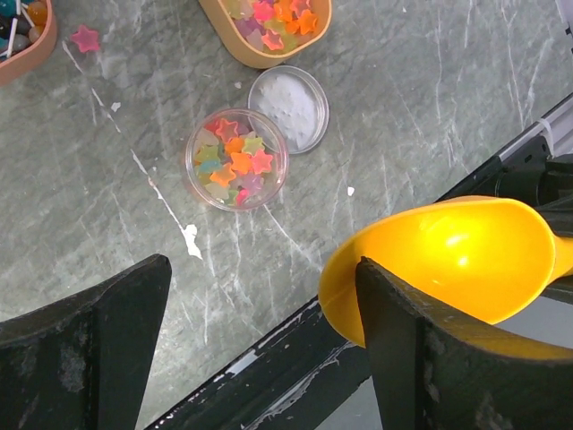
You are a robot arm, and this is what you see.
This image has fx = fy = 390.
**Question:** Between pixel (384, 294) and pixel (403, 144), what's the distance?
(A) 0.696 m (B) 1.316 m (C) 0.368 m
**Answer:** (C) 0.368 m

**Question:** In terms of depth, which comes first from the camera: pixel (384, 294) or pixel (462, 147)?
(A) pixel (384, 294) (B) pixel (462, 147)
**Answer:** (A) pixel (384, 294)

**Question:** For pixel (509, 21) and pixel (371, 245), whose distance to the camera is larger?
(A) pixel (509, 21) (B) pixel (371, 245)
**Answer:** (A) pixel (509, 21)

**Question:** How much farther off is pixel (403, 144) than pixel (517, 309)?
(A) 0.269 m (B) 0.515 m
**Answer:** (A) 0.269 m

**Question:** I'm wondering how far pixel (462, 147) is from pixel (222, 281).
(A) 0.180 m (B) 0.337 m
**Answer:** (B) 0.337 m

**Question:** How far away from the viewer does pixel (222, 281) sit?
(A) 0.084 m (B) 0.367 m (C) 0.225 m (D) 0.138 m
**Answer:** (B) 0.367 m

